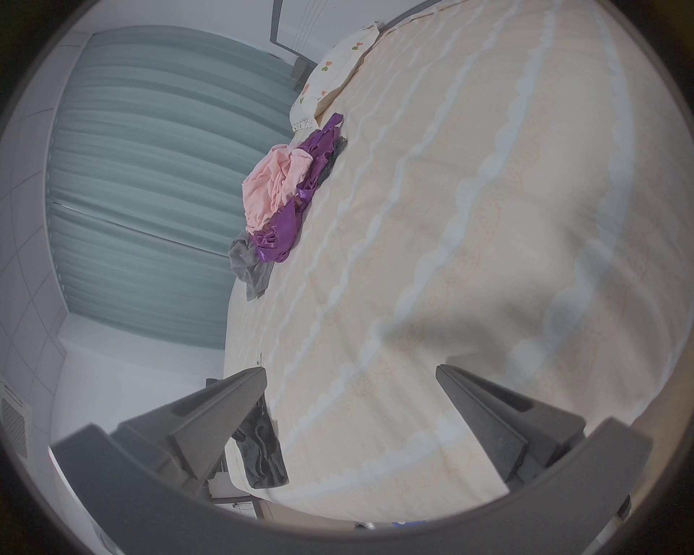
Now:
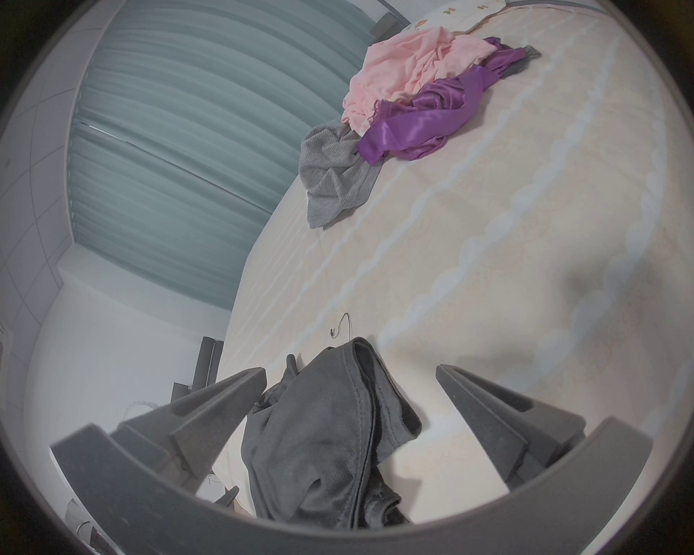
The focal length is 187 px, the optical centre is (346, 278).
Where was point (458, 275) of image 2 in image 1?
[279, 338]
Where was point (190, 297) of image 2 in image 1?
[188, 345]
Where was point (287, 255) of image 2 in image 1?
[247, 311]
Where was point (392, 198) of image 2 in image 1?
[272, 289]
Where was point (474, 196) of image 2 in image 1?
[285, 299]
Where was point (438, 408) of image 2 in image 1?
[276, 390]
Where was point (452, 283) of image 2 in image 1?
[278, 341]
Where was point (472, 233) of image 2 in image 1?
[283, 319]
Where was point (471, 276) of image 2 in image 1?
[281, 339]
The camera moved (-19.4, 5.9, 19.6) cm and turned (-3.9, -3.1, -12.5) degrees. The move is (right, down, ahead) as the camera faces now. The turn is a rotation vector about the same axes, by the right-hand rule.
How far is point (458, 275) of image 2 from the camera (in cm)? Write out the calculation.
Match in image 1: (279, 338)
Lens distortion: too large to triangulate
Depth ≈ 11.9 cm
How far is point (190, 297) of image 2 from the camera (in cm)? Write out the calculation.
Match in image 1: (188, 345)
Lens distortion: too large to triangulate
Depth ≈ 203.3 cm
